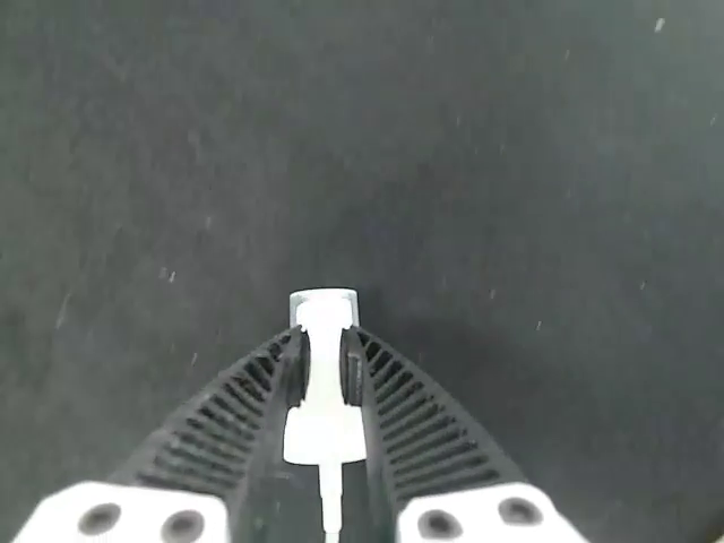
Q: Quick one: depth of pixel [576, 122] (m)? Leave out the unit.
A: 0.149
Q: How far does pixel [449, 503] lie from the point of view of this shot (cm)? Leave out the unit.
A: 7.7
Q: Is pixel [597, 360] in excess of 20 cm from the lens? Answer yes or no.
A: no
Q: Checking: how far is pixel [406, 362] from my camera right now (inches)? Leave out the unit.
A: 4.3
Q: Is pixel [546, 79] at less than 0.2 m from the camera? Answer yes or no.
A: yes
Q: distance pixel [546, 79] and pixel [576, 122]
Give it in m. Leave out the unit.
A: 0.015
